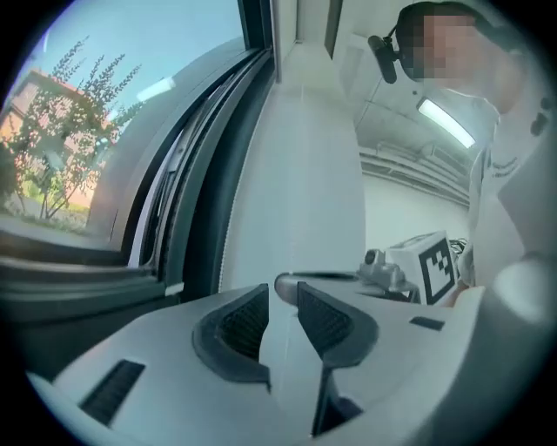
What's the straight distance from the point at <315, 172> over to the point at <191, 248> (centimetres)? A rough figure will do. Number only.
=> 24
Find a white wall and give the pixel. Answer "skip" if you can't see it.
=> <305, 173>
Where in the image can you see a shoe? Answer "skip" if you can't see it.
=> skip
Say the depth of the point at <244, 214>. Use centimetres. A rough figure will do. Number only.
=> 22
